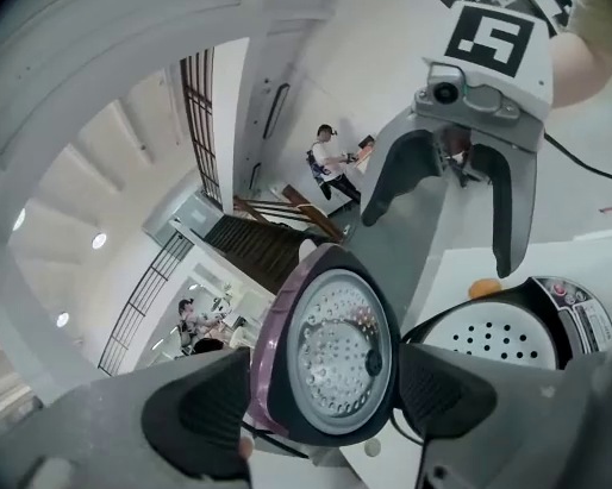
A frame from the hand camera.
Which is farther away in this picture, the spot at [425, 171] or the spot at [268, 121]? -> spot at [268, 121]
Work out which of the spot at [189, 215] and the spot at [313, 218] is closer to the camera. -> spot at [313, 218]
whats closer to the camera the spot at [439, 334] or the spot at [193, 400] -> spot at [193, 400]
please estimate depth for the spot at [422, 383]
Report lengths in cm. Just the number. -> 5.2
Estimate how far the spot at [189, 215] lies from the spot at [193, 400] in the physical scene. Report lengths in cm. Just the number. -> 620.8
